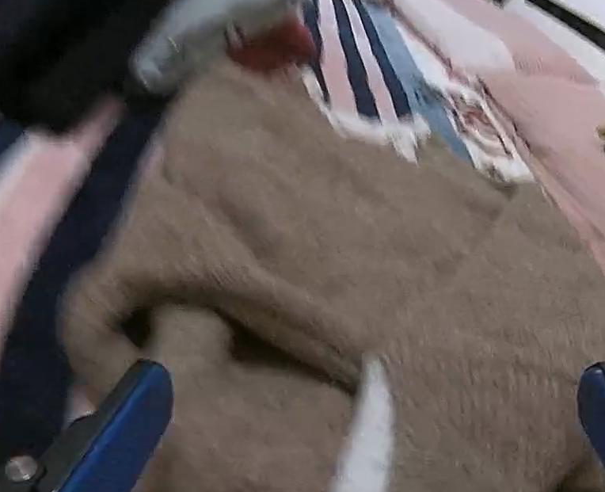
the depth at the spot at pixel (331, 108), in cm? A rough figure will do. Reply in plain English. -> In this image, the depth of the spot at pixel (331, 108) is roughly 49 cm.
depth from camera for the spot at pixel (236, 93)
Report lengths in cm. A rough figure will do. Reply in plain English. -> The estimated depth of the spot at pixel (236, 93) from the camera is 30 cm.
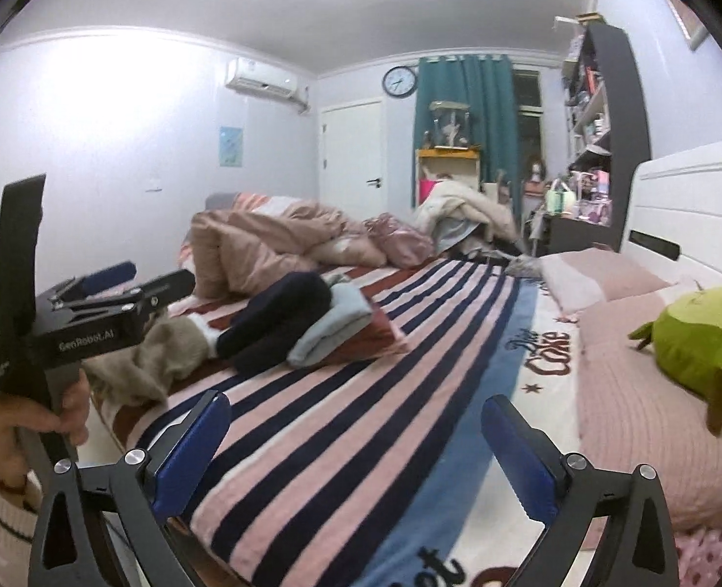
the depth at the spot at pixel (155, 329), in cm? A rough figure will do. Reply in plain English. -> In this image, the depth of the spot at pixel (155, 329) is roughly 45 cm.
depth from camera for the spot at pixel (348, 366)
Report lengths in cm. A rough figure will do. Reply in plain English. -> The estimated depth of the spot at pixel (348, 366) from the camera is 55 cm.
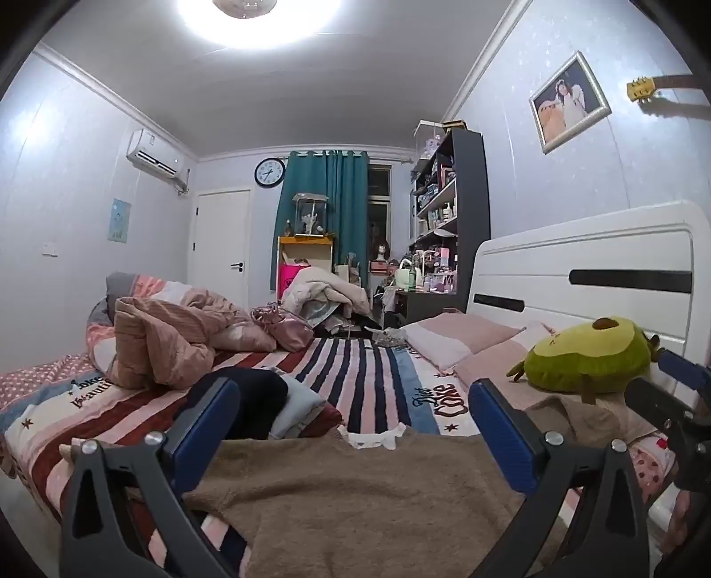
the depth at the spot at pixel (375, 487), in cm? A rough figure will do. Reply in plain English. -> In this image, the depth of the spot at pixel (375, 487) is roughly 37 cm.
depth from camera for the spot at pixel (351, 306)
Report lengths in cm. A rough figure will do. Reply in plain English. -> The estimated depth of the spot at pixel (351, 306) from the camera is 218 cm.
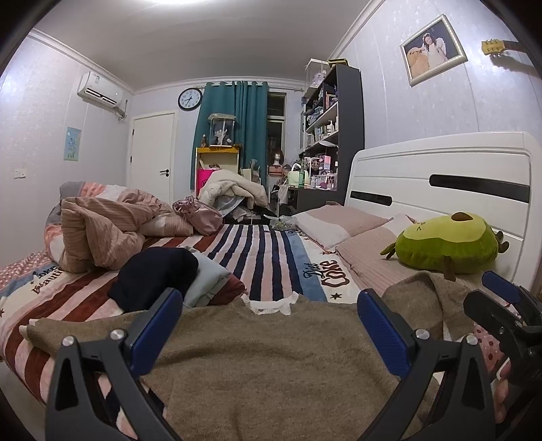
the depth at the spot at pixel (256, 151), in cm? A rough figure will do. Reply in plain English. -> In this image, the depth of the spot at pixel (256, 151) is roughly 296 cm.
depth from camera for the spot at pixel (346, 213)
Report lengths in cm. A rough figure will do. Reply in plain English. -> The estimated depth of the spot at pixel (346, 213) from the camera is 128 cm.
